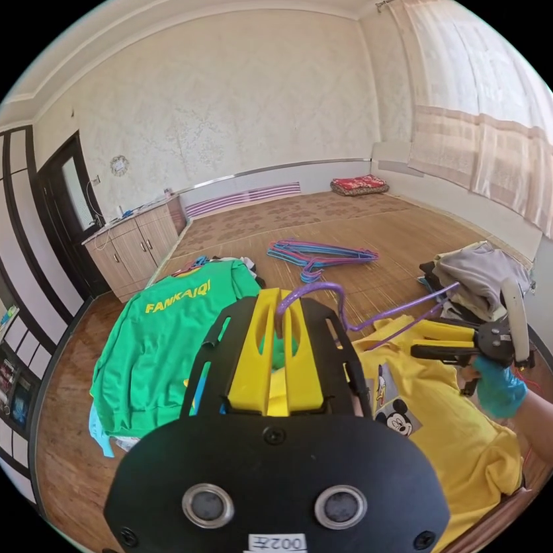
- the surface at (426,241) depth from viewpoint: 887 mm
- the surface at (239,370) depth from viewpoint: 70 mm
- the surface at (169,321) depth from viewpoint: 590 mm
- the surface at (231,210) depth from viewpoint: 2106 mm
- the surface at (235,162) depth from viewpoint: 1904 mm
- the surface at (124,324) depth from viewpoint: 593 mm
